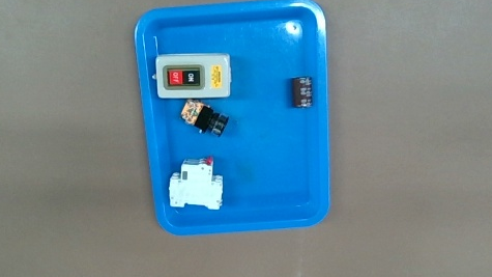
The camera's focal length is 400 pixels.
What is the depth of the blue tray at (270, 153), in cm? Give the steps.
Real span ≈ 32.9 cm
Edges: (228, 4), (245, 229)
Span in the image = sqrt((245 - 228)^2 + (229 - 4)^2) = 226 px
Distance = focal length * real span / span in the image = 400 * 32.9 / 226 = 58.2 cm
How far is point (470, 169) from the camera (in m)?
0.624
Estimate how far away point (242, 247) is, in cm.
65.8
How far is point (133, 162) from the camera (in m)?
0.624
